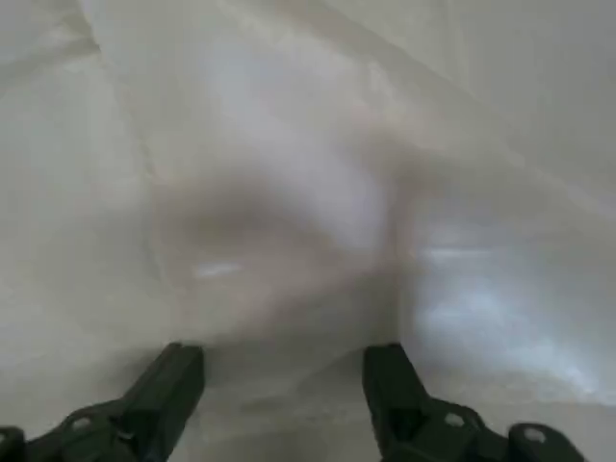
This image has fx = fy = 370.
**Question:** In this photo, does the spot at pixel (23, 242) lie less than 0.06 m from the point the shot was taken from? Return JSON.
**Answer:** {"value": false}

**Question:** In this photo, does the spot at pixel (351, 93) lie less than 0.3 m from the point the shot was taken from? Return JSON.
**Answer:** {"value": true}

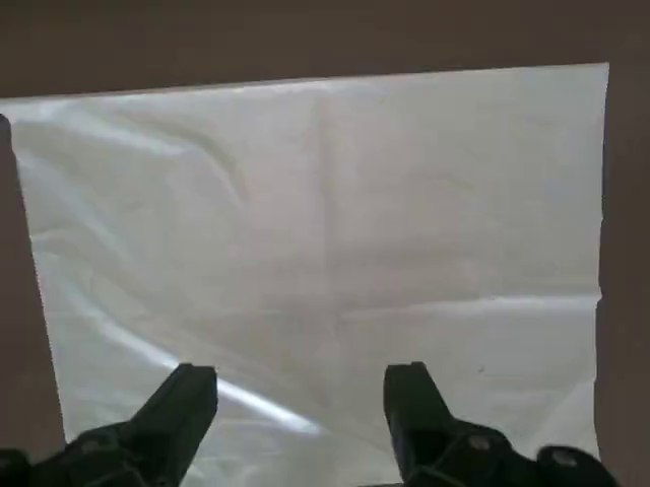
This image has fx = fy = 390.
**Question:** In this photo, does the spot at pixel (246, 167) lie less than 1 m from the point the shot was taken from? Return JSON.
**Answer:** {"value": true}

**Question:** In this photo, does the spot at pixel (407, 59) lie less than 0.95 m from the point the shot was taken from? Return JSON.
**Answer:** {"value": true}

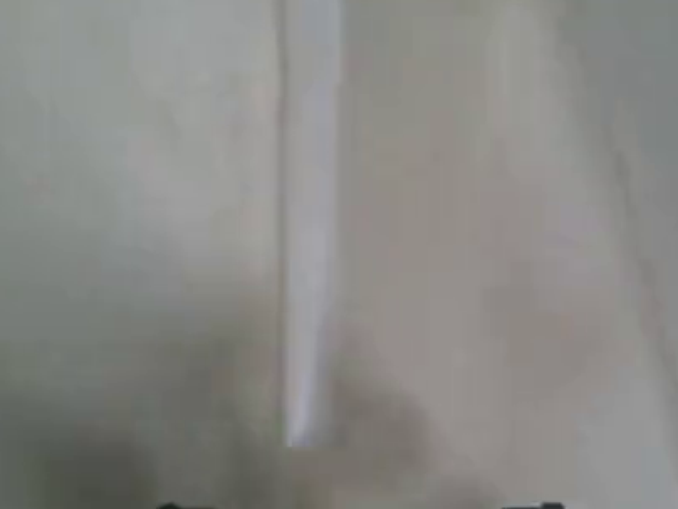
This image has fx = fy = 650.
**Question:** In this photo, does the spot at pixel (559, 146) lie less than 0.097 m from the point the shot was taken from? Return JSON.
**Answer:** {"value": false}

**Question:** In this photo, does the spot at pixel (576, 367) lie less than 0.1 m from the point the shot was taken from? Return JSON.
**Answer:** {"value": false}

